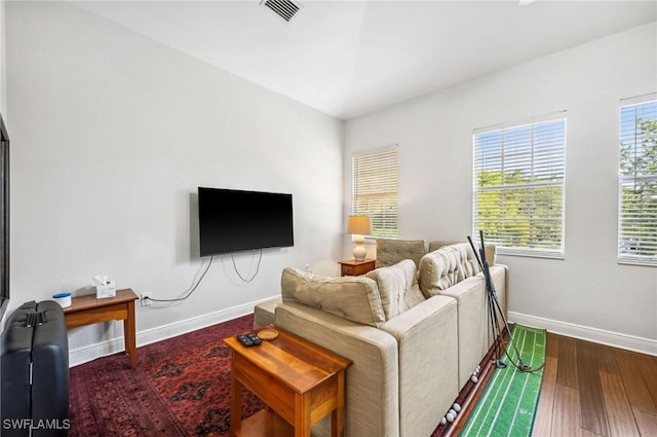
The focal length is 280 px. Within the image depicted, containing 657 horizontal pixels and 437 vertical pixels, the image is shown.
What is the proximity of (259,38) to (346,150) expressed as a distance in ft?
8.21

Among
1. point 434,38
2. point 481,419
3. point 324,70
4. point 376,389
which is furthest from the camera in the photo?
point 324,70

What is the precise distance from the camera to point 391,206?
4.47 meters

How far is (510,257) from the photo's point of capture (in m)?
3.29

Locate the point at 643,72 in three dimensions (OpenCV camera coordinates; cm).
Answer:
(293, -136, 257)

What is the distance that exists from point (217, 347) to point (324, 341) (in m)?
1.74

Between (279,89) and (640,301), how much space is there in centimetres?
460

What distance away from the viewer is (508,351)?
2.61 metres

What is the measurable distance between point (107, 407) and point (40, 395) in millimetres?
695

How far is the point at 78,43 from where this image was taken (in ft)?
7.79

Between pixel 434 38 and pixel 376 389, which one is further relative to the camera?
pixel 434 38

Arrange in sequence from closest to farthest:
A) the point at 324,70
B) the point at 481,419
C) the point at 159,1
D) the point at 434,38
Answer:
the point at 481,419
the point at 159,1
the point at 434,38
the point at 324,70

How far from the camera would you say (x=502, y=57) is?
10.1 feet

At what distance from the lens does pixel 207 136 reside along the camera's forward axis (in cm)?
320

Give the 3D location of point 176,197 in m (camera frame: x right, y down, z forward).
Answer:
(-1.63, -0.22, 2.95)

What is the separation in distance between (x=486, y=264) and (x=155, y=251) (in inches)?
124

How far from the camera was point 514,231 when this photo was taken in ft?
10.8

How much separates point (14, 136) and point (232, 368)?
7.97 ft

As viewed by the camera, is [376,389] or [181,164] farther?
[181,164]

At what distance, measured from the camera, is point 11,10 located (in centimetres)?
210

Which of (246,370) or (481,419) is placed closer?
(246,370)

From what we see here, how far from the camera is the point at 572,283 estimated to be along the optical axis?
9.53 ft

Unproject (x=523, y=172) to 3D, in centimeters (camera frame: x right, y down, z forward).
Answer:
(228, -54, 324)
